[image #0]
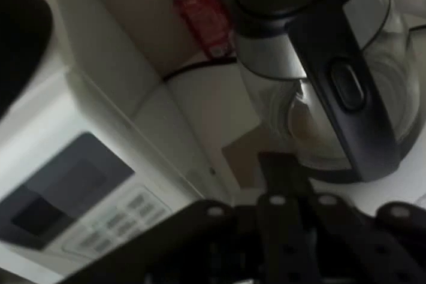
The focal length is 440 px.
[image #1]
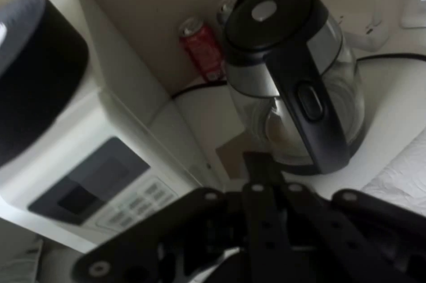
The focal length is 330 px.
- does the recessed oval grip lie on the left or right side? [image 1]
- Right.
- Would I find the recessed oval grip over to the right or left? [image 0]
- Right.
